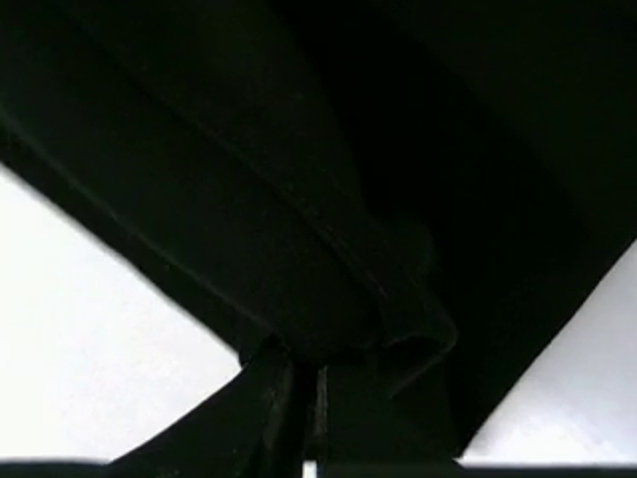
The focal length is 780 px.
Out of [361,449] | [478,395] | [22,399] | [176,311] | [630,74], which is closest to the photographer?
[361,449]

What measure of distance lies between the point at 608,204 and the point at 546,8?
0.163ft

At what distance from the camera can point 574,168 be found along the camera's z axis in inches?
7.46

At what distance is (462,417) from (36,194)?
154 mm

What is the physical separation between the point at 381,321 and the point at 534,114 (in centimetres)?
7.9

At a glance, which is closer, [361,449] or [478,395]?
[361,449]

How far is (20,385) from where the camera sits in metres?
0.291

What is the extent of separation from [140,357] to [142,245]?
0.041 metres

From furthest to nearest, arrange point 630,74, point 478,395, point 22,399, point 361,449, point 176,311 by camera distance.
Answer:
1. point 22,399
2. point 176,311
3. point 478,395
4. point 630,74
5. point 361,449

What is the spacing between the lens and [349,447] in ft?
0.274

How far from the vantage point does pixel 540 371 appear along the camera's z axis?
21.2 centimetres

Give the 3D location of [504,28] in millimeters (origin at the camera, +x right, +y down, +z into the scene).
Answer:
(45, -51, 187)

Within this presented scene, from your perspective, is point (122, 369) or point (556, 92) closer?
point (556, 92)

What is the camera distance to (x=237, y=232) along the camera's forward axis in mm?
149

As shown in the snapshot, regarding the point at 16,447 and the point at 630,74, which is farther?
the point at 16,447

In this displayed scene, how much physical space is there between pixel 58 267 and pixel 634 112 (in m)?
0.188

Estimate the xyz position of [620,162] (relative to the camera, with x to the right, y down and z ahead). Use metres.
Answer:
(0.073, -0.019, 0.186)

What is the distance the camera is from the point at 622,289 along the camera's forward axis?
0.649 feet

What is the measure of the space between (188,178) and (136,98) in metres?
0.021

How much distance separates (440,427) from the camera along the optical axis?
220 millimetres

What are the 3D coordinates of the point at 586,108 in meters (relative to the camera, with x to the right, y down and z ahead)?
(0.064, -0.031, 0.185)

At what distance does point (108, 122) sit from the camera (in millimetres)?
161

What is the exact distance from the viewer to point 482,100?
0.192 m
